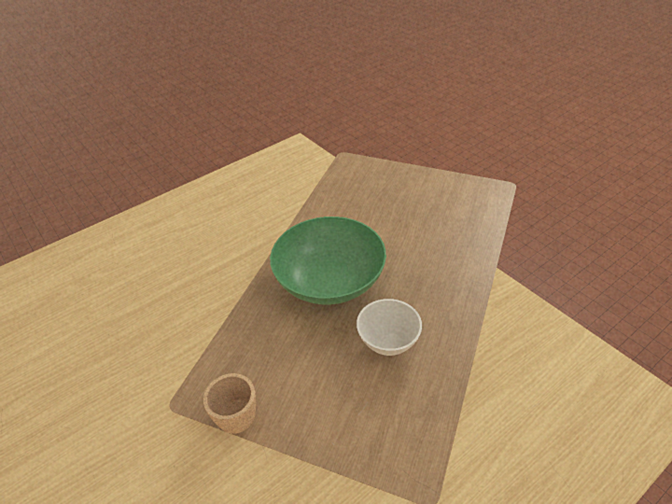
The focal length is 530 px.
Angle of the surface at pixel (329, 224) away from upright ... 20°
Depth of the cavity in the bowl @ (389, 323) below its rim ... 0.047 metres
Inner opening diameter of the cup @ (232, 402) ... 0.059 metres
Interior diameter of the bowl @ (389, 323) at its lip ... 0.090 metres
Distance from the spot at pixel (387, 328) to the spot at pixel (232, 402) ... 0.259 metres
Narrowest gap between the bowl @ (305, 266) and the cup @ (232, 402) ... 0.158 metres
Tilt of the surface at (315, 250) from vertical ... 55°
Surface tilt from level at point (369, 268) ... 40°
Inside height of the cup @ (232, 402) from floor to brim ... 0.049 metres
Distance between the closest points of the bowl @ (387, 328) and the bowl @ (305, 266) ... 0.027 metres
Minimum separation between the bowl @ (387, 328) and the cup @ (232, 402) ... 0.168 metres
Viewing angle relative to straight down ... 46°
